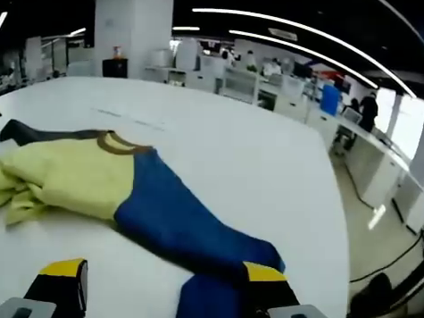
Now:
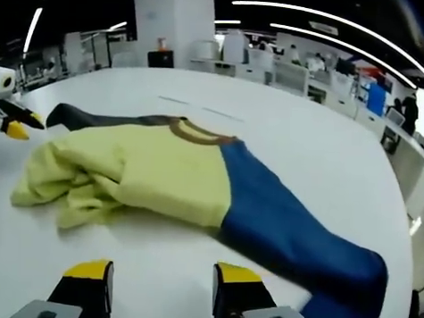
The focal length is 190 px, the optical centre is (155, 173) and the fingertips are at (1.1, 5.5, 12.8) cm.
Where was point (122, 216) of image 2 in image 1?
[49, 213]
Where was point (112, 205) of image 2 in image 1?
[40, 205]
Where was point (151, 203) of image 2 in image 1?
[65, 203]
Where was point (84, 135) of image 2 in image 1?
[27, 151]
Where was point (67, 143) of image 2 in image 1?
[12, 160]
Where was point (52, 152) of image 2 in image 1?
[0, 167]
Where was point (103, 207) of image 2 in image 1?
[34, 207]
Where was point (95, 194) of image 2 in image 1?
[30, 198]
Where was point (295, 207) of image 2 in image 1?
[190, 203]
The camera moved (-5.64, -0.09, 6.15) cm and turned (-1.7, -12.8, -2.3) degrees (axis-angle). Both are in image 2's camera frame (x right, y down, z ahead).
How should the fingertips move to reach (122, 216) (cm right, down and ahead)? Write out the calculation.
In image 1: (49, 213)
Lens distortion: too large to triangulate
Depth by eye ≈ 18.5 cm
Right of the camera = (x - centre x) * depth / focal length = (122 - 155) * 18.5 / 190 = -3.2 cm
Down from the camera = (y - centre y) * depth / focal length = (216 - 173) * 18.5 / 190 = 4.2 cm
From the fingertips = (right, down, depth) - fingertips = (-3.2, 4.2, 18.5) - (1.1, 5.5, 12.8) = (-4.3, -1.3, 5.7) cm
Between the fingers? no
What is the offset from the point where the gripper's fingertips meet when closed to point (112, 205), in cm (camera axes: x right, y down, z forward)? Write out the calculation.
In image 1: (40, 205)
Lens distortion: too large to triangulate
Depth by eye ≈ 18.2 cm
Right of the camera ≈ -4.3 cm
Down from the camera ≈ 3.1 cm
From the fingertips = (right, down, depth) - fingertips = (-4.3, 3.1, 18.2) - (1.1, 5.5, 12.8) = (-5.4, -2.4, 5.4) cm
Between the fingers? no
